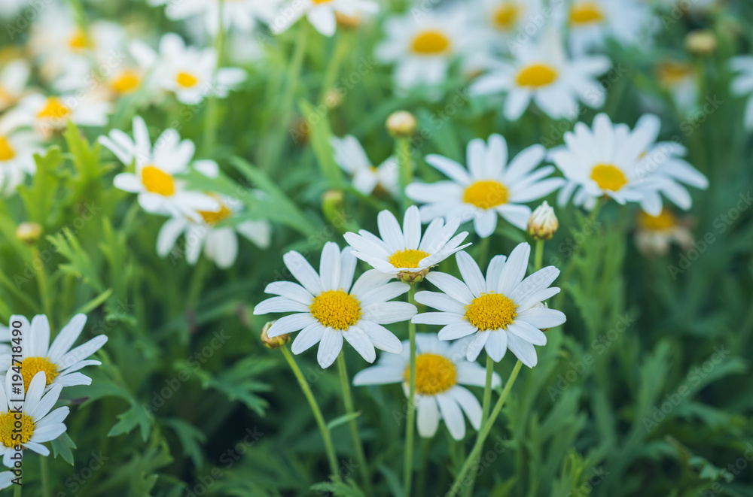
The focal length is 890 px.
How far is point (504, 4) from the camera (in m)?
0.424
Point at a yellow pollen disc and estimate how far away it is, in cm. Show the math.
Pixel: (491, 311)
Endpoints: (465, 313), (516, 307)
Size in pixels = √((516 - 465)² + (313 - 307)²) = 51 px
Actual size ≈ 1.2 cm
Depth = focal length · actual size / size in pixels = 890 · 1.2 / 51 = 20.9 cm
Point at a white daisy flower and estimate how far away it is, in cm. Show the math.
Pixel: (336, 306)
Endpoints: (264, 291), (412, 316)
Size in pixels = √((412 - 264)² + (316 - 291)²) = 150 px
Actual size ≈ 3.6 cm
Depth = focal length · actual size / size in pixels = 890 · 3.6 / 150 = 21.4 cm
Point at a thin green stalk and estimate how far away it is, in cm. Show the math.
Pixel: (287, 99)
Endpoints: (267, 171), (306, 22)
Size in pixels = √((306 - 267)² + (171 - 22)²) = 154 px
Actual size ≈ 5.6 cm
Depth = focal length · actual size / size in pixels = 890 · 5.6 / 154 = 32.4 cm
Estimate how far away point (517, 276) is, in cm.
20.9
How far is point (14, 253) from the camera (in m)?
0.283
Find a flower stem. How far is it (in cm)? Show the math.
Pixel: (315, 411)
Endpoints: (283, 345), (339, 479)
Size in pixels = √((339 - 283)² + (479 - 345)²) = 145 px
Actual size ≈ 3.6 cm
Depth = focal length · actual size / size in pixels = 890 · 3.6 / 145 = 22.1 cm
